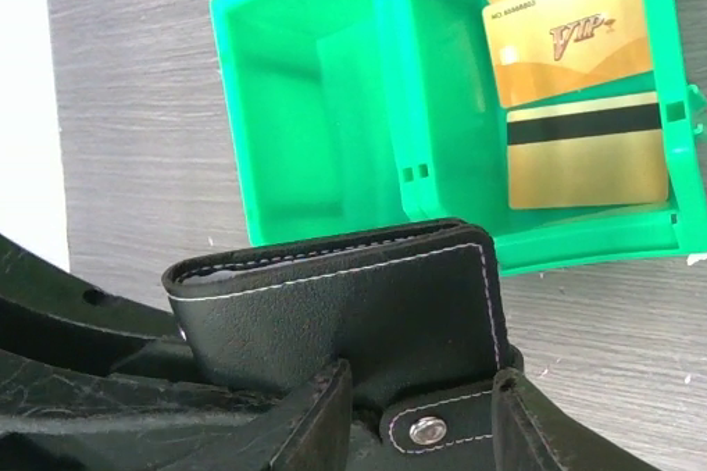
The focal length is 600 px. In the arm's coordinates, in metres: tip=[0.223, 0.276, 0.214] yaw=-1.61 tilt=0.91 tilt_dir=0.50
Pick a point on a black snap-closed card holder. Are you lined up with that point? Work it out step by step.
Black snap-closed card holder: pixel (379, 298)
Going straight down, the gripper lands at: (424, 380)
Gap right in the picture ≈ -0.003 m
Gap up in the picture ≈ 0.022 m
Picture right, in the arm's axes = (cos(yaw), sin(yaw)) = (cos(-1.61), sin(-1.61)) = (-0.039, -0.999)
Picture up, in the arm's axes = (-sin(yaw), cos(yaw)) = (0.999, -0.039)
Move = gap right × picture right + gap up × picture up = -0.003 × (-0.039, -0.999) + 0.022 × (0.999, -0.039) = (0.022, 0.002) m
Target = tip + move = (0.223, 0.276) + (0.022, 0.002) = (0.245, 0.278) m
Length of the move = √(0.022² + 0.002²) = 0.022 m
Lined up (within 0.02 m)? 0.022 ≥ 0.02, so no
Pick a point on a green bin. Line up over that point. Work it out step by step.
Green bin: pixel (363, 107)
Going straight down, the gripper lands at: (424, 380)
Gap right in the picture ≈ -0.173 m
Gap up in the picture ≈ 0.116 m
Picture right, in the arm's axes = (cos(yaw), sin(yaw)) = (cos(-1.61), sin(-1.61)) = (-0.039, -0.999)
Picture up, in the arm's axes = (-sin(yaw), cos(yaw)) = (0.999, -0.039)
Move = gap right × picture right + gap up × picture up = -0.173 × (-0.039, -0.999) + 0.116 × (0.999, -0.039) = (0.123, 0.168) m
Target = tip + move = (0.223, 0.276) + (0.123, 0.168) = (0.346, 0.444) m
Length of the move = √(0.123² + 0.168²) = 0.208 m
Already lined up (within 0.02 m)? 0.208 ≥ 0.02, so no
